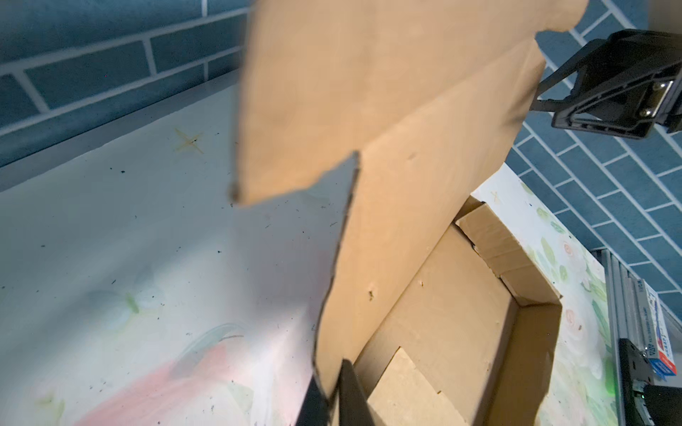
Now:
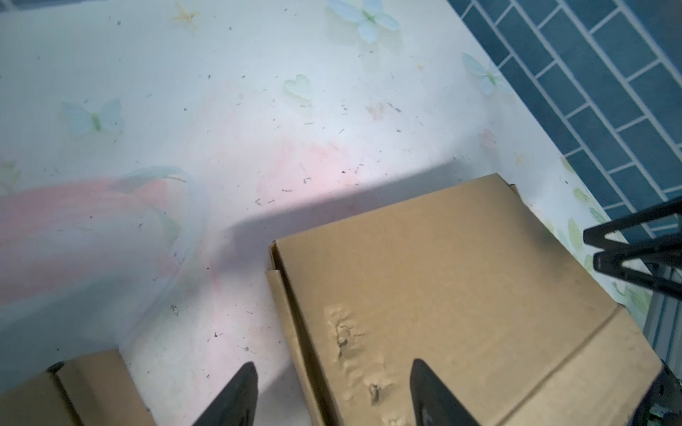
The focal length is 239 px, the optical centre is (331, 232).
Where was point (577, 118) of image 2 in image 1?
[523, 144]
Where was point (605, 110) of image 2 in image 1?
[543, 138]
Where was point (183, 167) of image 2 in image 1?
[235, 320]
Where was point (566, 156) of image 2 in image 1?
[518, 174]
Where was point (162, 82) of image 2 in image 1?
[187, 228]
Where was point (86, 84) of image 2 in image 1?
[108, 260]
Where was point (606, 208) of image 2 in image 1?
[555, 211]
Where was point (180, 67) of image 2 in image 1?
[199, 203]
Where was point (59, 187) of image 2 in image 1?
[115, 401]
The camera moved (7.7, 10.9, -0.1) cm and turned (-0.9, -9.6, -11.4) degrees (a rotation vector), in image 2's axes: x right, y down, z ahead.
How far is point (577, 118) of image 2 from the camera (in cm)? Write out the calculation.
Same point in image 1: (523, 144)
Lens distortion: small
Corrected for the turn = (523, 144) rotated by (0.9, 9.6, 11.4) degrees = (619, 175)
Disparity in y = 175 - 118 = 57 px
Pixels from centre = 175 - 232 = -57 px
Depth = (focal length * move down - pixels from centre * move ahead) / disparity = (239 * 10.9 - (-57) * (-0.1)) / 57 = (2605.1 - 5.7) / 57 = 2599.4 / 57 = 45.6 cm
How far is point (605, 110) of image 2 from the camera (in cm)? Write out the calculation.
Same point in image 1: (543, 138)
Lens distortion: small, but non-square pixels can throw off triangulation
Estimated depth ≈ 42.2 cm
